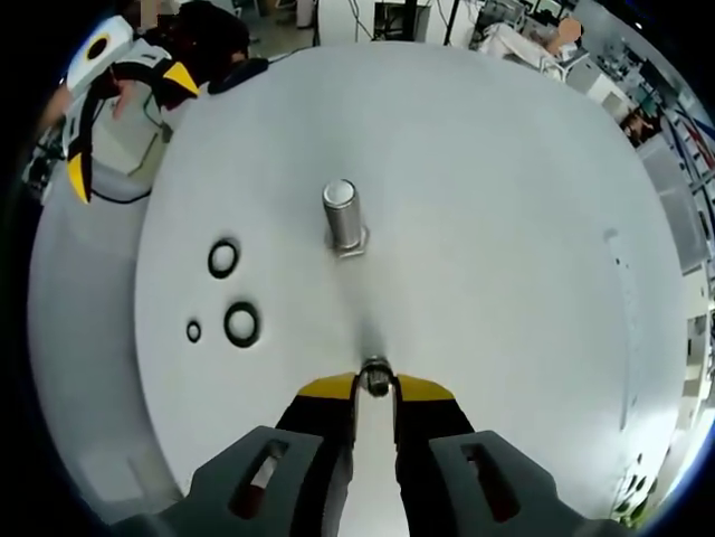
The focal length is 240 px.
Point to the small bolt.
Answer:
[378,377]

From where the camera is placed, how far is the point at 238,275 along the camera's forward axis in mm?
172

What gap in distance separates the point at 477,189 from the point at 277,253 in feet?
0.61

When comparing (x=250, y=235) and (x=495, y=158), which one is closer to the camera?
(x=250, y=235)

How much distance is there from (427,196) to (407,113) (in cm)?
11.8

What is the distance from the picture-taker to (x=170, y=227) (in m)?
0.18

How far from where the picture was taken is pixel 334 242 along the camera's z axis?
0.541 ft

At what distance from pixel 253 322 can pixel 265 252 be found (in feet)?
0.18

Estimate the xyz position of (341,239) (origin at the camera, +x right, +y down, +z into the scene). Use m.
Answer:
(-0.017, -0.021, 0.154)

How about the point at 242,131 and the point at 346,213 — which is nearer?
the point at 346,213

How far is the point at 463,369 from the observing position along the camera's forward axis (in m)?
0.16

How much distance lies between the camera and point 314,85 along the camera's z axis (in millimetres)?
237

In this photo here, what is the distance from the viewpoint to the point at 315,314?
0.17m

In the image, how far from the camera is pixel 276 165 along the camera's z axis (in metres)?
0.20

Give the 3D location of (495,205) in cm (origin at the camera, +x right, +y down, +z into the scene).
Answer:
(12.0, -6.2, 19.2)

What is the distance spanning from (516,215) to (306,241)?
193mm

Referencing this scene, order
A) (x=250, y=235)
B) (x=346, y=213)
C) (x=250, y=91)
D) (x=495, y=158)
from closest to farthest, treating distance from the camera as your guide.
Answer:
(x=346, y=213) → (x=250, y=235) → (x=495, y=158) → (x=250, y=91)

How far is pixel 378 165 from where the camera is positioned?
199mm
